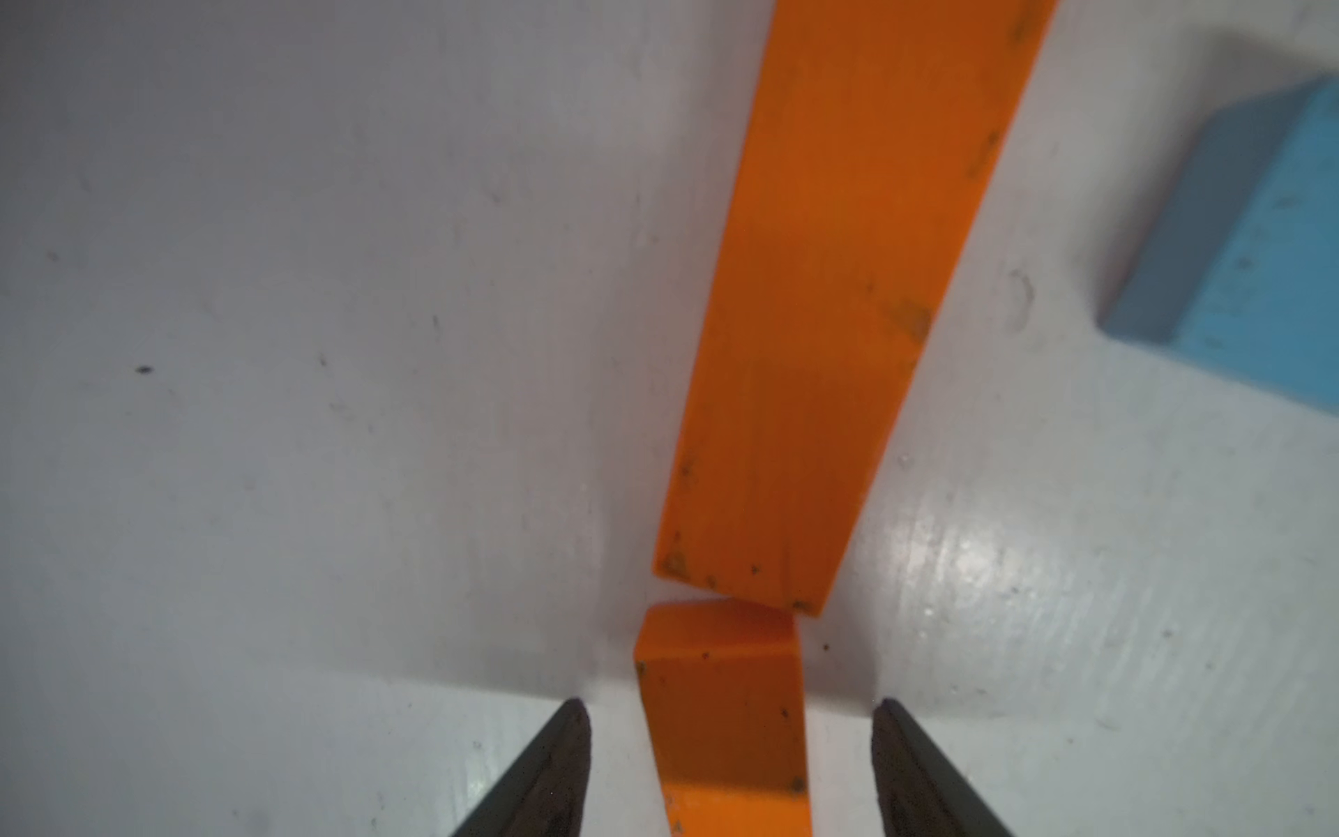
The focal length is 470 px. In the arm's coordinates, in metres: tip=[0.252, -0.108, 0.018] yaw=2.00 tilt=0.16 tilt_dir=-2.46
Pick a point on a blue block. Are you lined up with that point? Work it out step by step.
Blue block: pixel (1229, 298)
Spot straight below the gripper: (710, 712)
Offset right in the image ≈ 0.064 m
Offset up in the image ≈ 0.076 m
Image right, in the arm's axes = (cos(yaw), sin(yaw)) = (cos(2.00), sin(2.00)) = (-0.416, 0.909)
Image up, in the arm's axes = (-sin(yaw), cos(yaw)) = (-0.909, -0.416)
Move = offset right × image right + offset up × image up = 0.064 × (-0.416, 0.909) + 0.076 × (-0.909, -0.416) = (-0.096, 0.027) m
New position = tip + move = (0.252, -0.108) + (-0.096, 0.027) = (0.156, -0.081) m
Distance to move = √((-0.096)² + 0.027²) = 0.100 m
Lined up (within 0.02 m)? 0.100 ≥ 0.02, so no
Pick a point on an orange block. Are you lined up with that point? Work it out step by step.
Orange block: pixel (890, 85)
Spot straight below the gripper: (710, 712)
Offset right in the image ≈ 0.021 m
Offset up in the image ≈ 0.097 m
Image right, in the arm's axes = (cos(yaw), sin(yaw)) = (cos(2.00), sin(2.00)) = (-0.416, 0.909)
Image up, in the arm's axes = (-sin(yaw), cos(yaw)) = (-0.909, -0.416)
Move = offset right × image right + offset up × image up = 0.021 × (-0.416, 0.909) + 0.097 × (-0.909, -0.416) = (-0.097, -0.021) m
New position = tip + move = (0.252, -0.108) + (-0.097, -0.021) = (0.155, -0.129) m
Distance to move = √((-0.097)² + (-0.021)²) = 0.099 m
Lined up (within 0.02 m)? 0.099 ≥ 0.02, so no
